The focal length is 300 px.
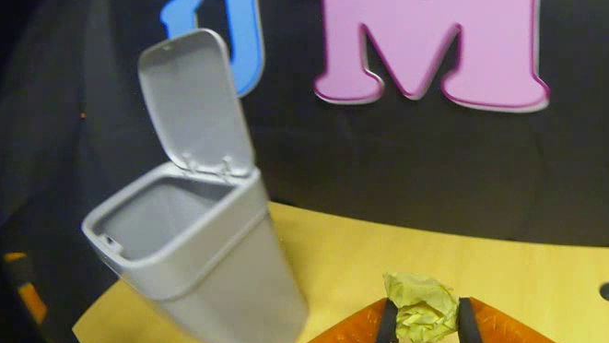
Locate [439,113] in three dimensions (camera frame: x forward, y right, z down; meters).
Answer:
(0.398, 0.196, -0.101)

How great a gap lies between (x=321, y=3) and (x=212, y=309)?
471 millimetres

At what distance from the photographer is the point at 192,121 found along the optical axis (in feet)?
1.21

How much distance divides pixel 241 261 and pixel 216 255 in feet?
0.14

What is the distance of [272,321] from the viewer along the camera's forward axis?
355mm

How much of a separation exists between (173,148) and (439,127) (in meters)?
0.42

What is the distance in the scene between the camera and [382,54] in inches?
15.18

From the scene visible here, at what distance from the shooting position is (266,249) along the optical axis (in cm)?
34.9

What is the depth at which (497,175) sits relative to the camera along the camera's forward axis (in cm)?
40.7

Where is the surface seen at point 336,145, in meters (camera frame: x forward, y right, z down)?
(0.543, 0.059, -0.055)

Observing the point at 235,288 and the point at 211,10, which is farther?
the point at 211,10

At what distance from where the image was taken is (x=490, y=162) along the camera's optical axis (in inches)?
15.76

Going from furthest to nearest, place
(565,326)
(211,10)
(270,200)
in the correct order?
(270,200) > (211,10) > (565,326)

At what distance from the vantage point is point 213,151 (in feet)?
1.24

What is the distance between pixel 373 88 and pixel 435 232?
0.37 metres

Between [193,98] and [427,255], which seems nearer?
[193,98]

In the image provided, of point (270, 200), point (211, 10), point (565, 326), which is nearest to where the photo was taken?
point (565, 326)

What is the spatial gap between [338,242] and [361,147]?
250 millimetres

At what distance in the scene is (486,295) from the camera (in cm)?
38.6

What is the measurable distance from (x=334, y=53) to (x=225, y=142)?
0.23 meters

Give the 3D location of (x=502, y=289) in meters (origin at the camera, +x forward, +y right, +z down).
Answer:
(0.383, 0.323, 0.241)

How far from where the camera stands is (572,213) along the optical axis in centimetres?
36.0

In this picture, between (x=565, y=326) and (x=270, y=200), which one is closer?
(x=565, y=326)
